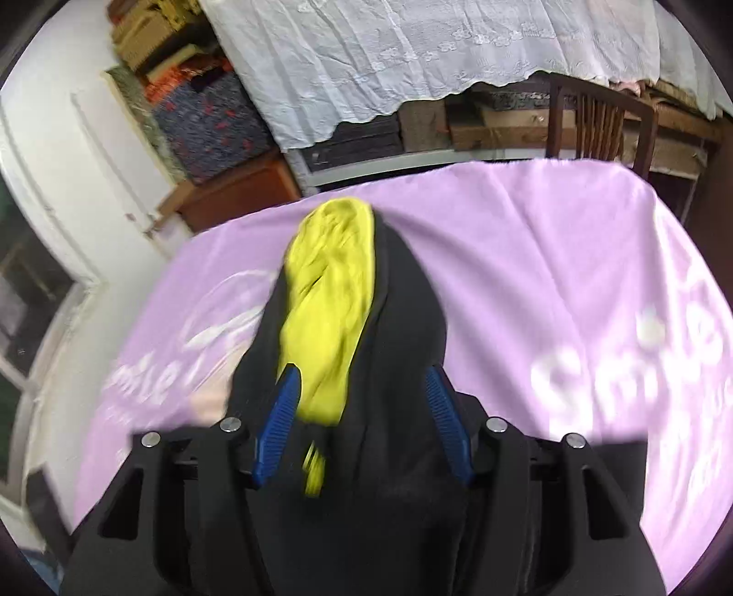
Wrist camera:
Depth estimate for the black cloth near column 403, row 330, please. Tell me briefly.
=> About 0.207 meters from the camera.
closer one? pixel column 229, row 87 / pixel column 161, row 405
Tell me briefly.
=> Pixel column 161, row 405, it seems.
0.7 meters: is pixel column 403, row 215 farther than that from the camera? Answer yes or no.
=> No.
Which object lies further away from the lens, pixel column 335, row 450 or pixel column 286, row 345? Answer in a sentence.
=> Pixel column 286, row 345, it's more distant.
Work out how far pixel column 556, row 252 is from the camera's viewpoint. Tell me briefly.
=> About 0.230 meters.
